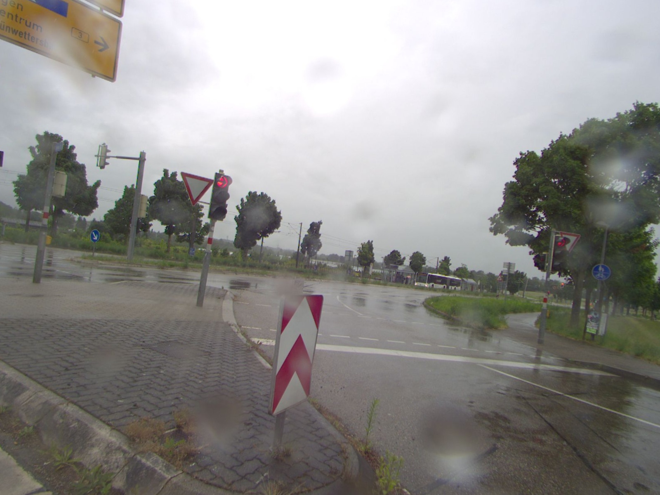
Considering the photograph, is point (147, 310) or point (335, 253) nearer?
point (335, 253)

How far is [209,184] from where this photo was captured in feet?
33.4

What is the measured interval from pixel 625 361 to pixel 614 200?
7806 millimetres

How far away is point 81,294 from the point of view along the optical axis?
935cm

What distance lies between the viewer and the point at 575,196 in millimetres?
18546

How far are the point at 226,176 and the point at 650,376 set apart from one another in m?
11.0

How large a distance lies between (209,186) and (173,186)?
35.1 m

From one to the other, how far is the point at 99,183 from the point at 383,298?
98.2ft

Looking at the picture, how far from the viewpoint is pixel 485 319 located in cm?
1606

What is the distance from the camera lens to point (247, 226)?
50497 mm

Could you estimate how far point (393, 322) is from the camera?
44.1 feet

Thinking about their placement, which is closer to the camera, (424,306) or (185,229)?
(424,306)

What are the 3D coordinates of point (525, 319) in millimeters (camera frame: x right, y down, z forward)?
(11452, 4078, 24017)

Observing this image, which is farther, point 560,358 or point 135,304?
point 560,358

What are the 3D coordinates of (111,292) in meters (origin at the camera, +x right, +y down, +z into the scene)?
(-5.62, 1.12, 10.31)

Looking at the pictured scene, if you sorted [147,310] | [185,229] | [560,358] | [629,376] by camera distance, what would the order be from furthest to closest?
1. [185,229]
2. [560,358]
3. [629,376]
4. [147,310]

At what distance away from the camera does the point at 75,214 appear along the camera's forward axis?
124 feet

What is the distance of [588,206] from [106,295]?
1917 cm

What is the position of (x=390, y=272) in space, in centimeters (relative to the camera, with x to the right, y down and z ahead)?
(1155, 467, 7820)

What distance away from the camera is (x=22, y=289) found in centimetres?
892

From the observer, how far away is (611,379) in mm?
9045

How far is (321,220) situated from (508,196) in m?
61.2

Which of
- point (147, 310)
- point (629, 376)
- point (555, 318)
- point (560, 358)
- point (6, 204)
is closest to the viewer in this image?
point (6, 204)
